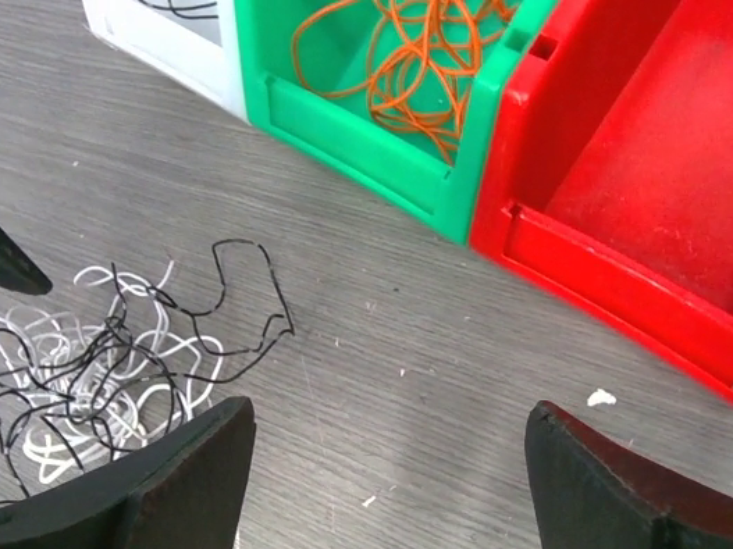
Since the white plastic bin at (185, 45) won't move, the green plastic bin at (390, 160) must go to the left in the image to meet it.
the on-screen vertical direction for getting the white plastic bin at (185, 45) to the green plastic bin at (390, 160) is down
